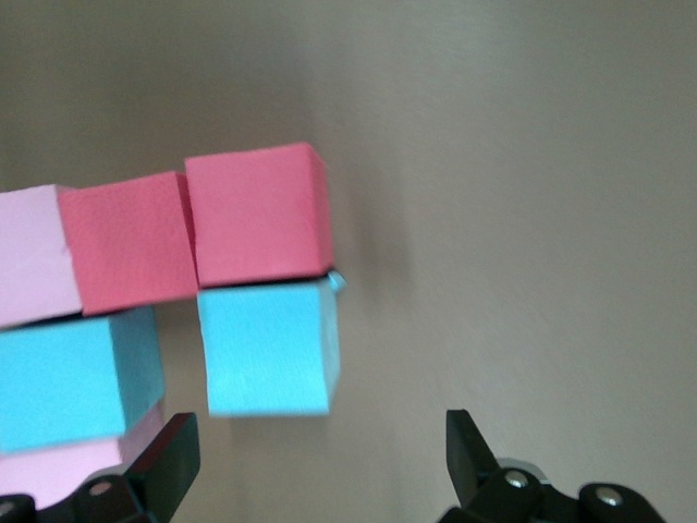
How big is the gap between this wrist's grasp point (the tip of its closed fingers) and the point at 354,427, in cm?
10.8

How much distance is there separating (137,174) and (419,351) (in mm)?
206

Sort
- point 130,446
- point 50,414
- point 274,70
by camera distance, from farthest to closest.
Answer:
point 274,70
point 130,446
point 50,414

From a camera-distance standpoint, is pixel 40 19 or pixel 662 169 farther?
pixel 40 19

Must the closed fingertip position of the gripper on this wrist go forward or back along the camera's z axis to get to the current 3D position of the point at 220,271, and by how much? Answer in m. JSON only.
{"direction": "forward", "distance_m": 0.033}

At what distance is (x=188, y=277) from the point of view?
199 millimetres

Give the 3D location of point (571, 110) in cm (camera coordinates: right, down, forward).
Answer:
(12.7, -8.8, 24.0)

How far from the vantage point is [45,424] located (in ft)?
0.667

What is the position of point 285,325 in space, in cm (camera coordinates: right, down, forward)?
(-3.0, 2.9, 19.5)

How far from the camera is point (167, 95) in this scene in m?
0.257

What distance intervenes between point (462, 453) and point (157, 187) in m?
0.174

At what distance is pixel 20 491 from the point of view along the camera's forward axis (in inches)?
8.39

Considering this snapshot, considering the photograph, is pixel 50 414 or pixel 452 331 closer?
pixel 50 414

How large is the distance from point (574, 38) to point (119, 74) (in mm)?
272

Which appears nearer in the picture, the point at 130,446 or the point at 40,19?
the point at 130,446

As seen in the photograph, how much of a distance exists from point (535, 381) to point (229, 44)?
0.275 meters

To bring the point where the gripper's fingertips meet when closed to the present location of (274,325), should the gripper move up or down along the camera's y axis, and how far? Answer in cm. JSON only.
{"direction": "up", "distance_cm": 3.1}

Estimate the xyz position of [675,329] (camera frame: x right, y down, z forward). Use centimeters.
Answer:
(19.0, 3.9, 24.4)

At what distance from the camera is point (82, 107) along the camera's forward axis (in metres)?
0.262

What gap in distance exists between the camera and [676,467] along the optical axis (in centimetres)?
25.0

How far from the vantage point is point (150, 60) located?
0.842 ft

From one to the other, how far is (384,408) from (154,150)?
0.214 metres

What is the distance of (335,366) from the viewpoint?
0.239 m

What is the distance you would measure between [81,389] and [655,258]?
0.317 m

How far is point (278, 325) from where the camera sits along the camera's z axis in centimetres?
19.5

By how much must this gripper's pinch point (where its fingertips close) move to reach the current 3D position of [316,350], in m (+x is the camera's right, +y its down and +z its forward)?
(-0.005, -0.019, 0.032)

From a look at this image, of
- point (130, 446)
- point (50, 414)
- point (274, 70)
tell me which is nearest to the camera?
point (50, 414)
